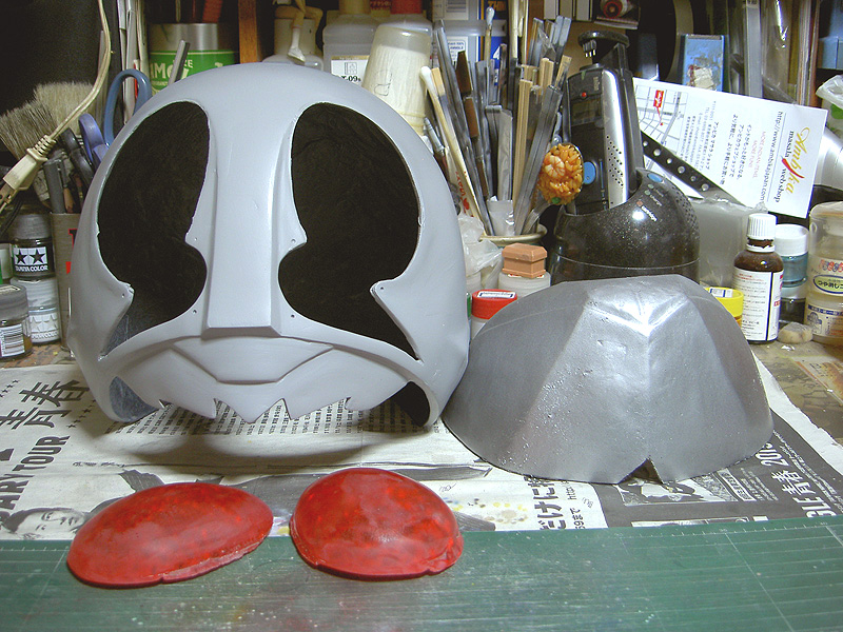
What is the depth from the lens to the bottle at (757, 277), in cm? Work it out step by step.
Edges: (757, 212), (757, 342)
True span parallel to the image plane: about 9.8 cm
Span in pixels = 342 - 212 = 130 px
Focal length: about 950 px
Distance from the camera = focal length * true span / span in pixels = 950 * 9.8 / 130 = 71.6 cm
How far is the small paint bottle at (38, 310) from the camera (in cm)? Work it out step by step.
Edges: (33, 279), (39, 344)
True span parallel to the image plane: about 5.0 cm
Span in pixels = sqrt((39 - 33)^2 + (344 - 279)^2) = 65 px
Distance from the camera = focal length * true span / span in pixels = 950 * 5.0 / 65 = 73.1 cm
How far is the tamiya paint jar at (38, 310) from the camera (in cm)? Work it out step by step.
Edges: (34, 278), (40, 344)
True span parallel to the image plane: about 5.1 cm
Span in pixels = sqrt((40 - 34)^2 + (344 - 278)^2) = 66 px
Distance from the camera = focal length * true span / span in pixels = 950 * 5.1 / 66 = 73.4 cm
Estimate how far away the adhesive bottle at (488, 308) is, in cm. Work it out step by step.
Edges: (470, 335), (516, 293)
True span parallel to the image plane: about 4.5 cm
Span in pixels = sqrt((516 - 470)^2 + (335 - 293)^2) = 62 px
Distance from the camera = focal length * true span / span in pixels = 950 * 4.5 / 62 = 69.0 cm
